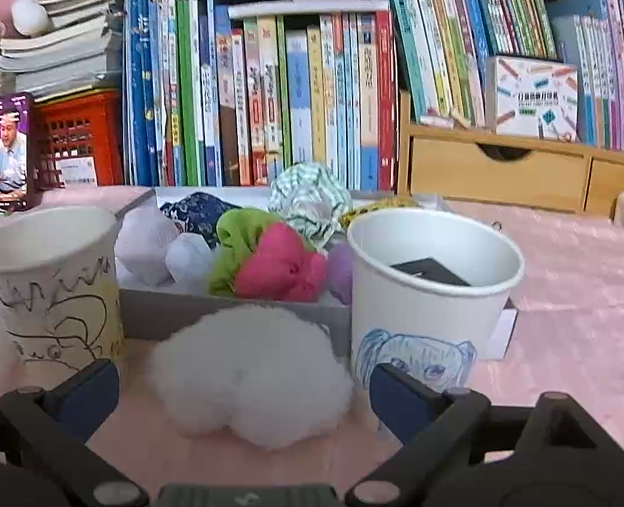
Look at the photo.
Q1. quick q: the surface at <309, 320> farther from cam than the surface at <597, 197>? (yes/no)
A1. No

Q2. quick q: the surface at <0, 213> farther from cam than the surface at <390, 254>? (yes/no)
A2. Yes

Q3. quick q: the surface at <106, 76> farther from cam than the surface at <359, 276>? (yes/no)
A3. Yes

